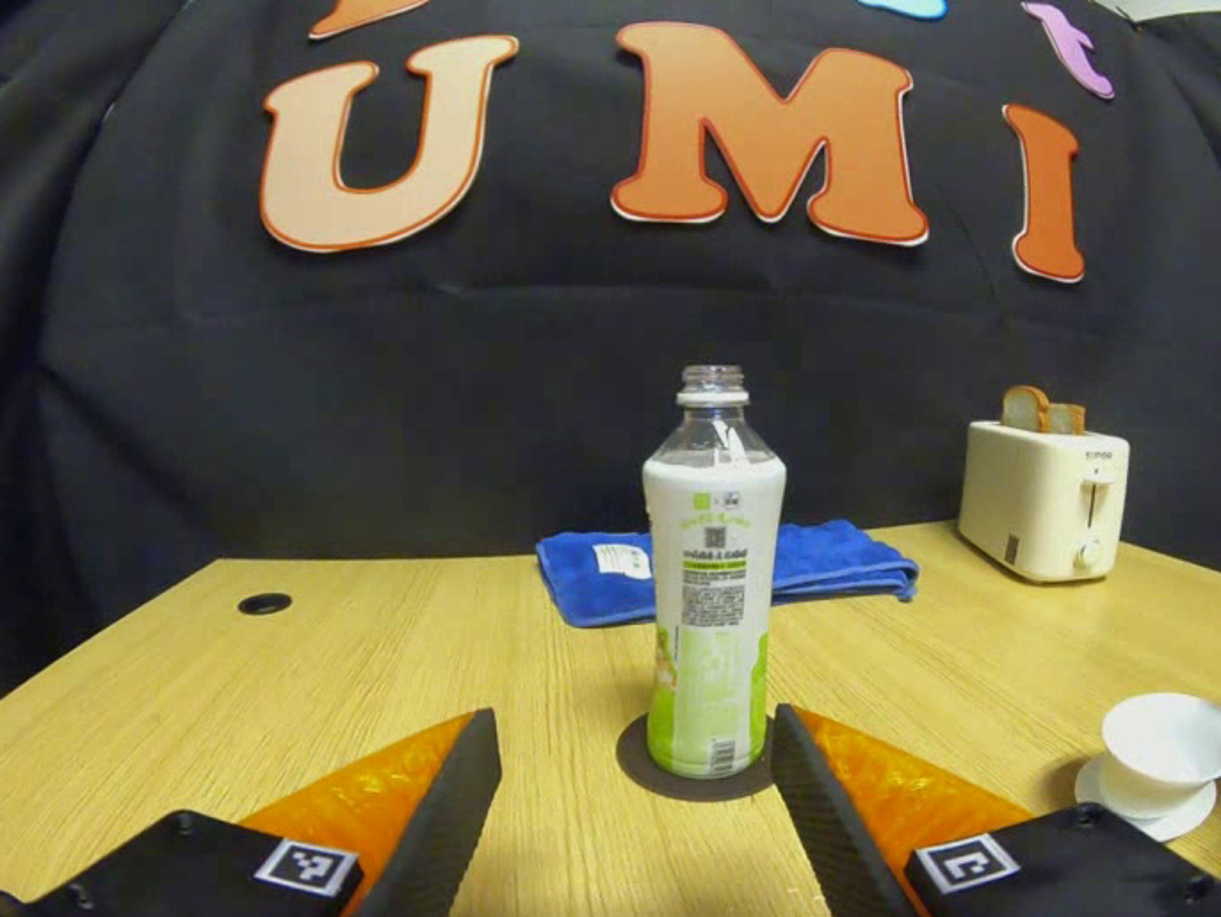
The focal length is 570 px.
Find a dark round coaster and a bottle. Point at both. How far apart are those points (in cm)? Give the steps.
Dark round coaster: at (680, 787), depth ≈ 25.9 cm
Bottle: at (712, 467), depth ≈ 21.6 cm
Gap across the image ≈ 18.9 cm
Depth gap = 25.9 - 21.6 = 4.3 cm
Total distance = sqrt(gap across the image^2 + depth gap^2) = sqrt(18.9^2 + 4.3^2) = 19.4 cm
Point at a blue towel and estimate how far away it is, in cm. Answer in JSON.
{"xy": [832, 561], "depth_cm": 52.6}
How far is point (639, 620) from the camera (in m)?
0.477
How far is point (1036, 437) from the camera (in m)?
0.478
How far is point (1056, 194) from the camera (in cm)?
56.8
